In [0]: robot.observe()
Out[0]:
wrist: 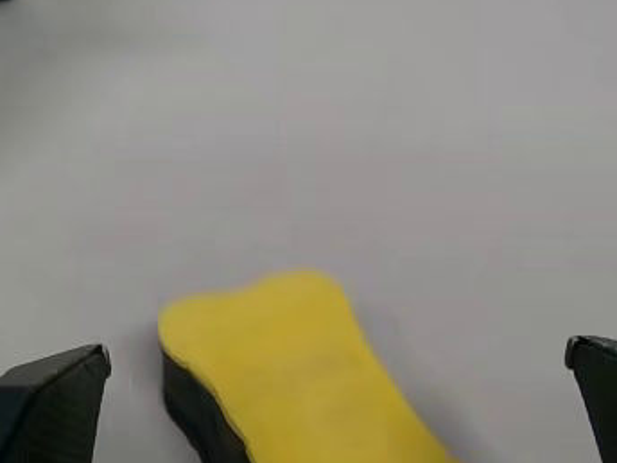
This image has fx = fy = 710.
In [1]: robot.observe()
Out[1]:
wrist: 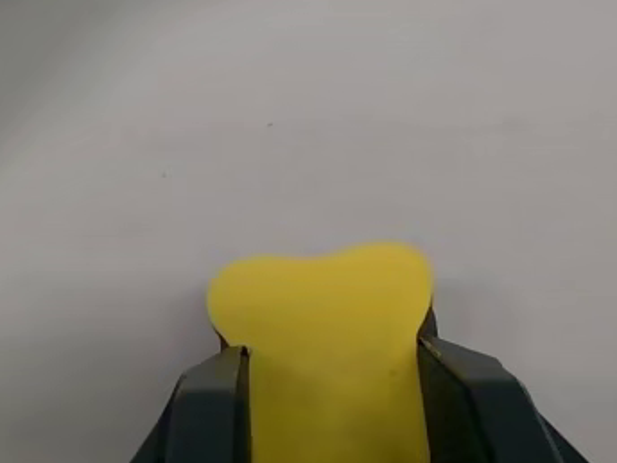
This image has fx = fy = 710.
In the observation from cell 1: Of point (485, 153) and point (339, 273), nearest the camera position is point (339, 273).
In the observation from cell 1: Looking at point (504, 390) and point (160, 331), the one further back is point (160, 331).
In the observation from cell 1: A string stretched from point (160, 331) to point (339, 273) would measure 4 centimeters.
